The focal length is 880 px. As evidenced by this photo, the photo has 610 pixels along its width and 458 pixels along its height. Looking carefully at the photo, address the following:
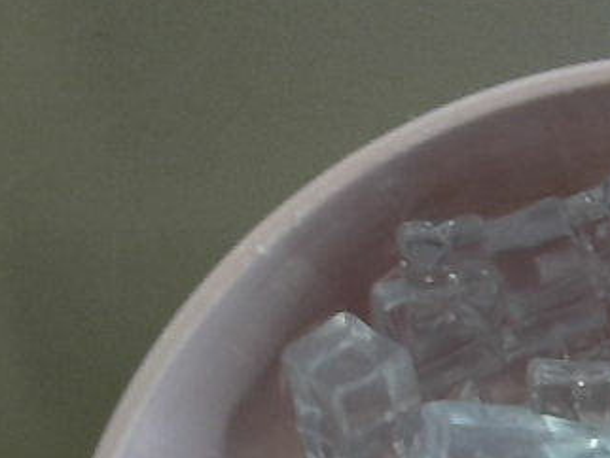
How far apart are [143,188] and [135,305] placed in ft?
0.10

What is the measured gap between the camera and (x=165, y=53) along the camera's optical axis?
0.755ft

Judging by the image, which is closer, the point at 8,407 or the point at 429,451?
the point at 429,451

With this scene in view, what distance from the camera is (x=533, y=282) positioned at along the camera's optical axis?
18.2 centimetres

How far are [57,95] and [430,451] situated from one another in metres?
0.13

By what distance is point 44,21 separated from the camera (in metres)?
0.23

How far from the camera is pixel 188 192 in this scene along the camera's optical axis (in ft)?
0.75

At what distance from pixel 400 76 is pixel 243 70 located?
0.131 feet

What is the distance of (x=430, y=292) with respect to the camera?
0.18 m

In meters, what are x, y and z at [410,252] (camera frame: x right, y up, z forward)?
(0.021, -0.005, 0.178)

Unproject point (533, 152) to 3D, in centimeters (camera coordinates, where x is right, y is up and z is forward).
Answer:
(4.0, 1.4, 15.2)

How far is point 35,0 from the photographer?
23.2 cm

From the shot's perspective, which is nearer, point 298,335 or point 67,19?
point 298,335

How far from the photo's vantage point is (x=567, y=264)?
0.18 meters

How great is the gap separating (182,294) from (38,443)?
0.179ft

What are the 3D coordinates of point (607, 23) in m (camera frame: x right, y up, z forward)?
(0.077, 0.053, 0.223)

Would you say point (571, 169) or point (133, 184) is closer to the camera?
point (571, 169)

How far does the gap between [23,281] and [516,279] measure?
127 millimetres

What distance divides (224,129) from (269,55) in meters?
0.02

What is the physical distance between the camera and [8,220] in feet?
0.76

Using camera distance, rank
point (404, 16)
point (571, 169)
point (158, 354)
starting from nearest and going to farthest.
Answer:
point (158, 354) → point (571, 169) → point (404, 16)

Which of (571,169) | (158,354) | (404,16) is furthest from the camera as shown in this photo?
(404,16)

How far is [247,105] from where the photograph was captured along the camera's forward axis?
0.23 metres
